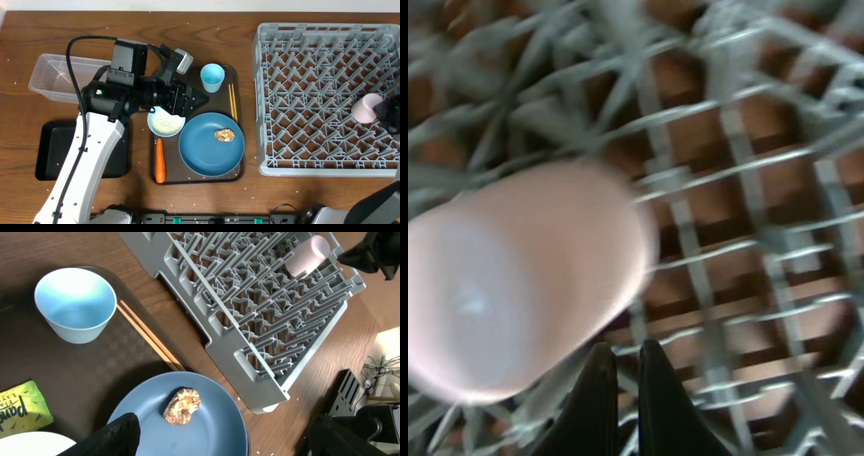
(1) Please find the distance between the packet at <20, 408> and the gripper's fingertips.
Solution: 0.288 metres
